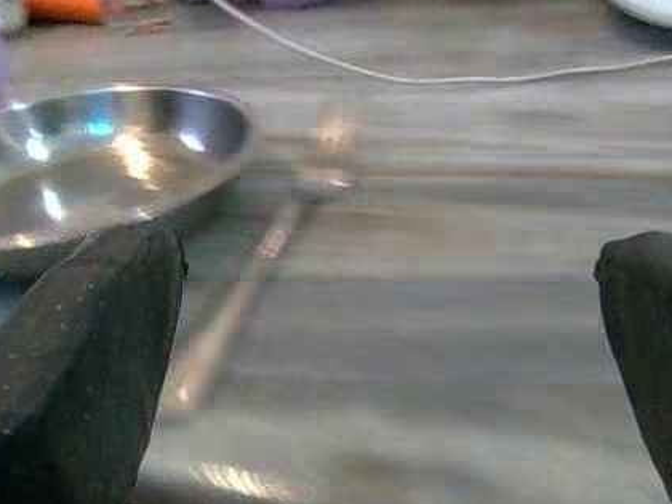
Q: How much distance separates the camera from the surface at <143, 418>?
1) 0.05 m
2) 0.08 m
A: 2)
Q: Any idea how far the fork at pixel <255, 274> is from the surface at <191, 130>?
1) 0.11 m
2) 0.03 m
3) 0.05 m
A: 1)
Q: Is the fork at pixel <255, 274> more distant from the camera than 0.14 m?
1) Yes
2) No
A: 1)
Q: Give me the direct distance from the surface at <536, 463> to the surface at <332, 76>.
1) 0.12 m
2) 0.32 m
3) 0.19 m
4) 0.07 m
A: 2)
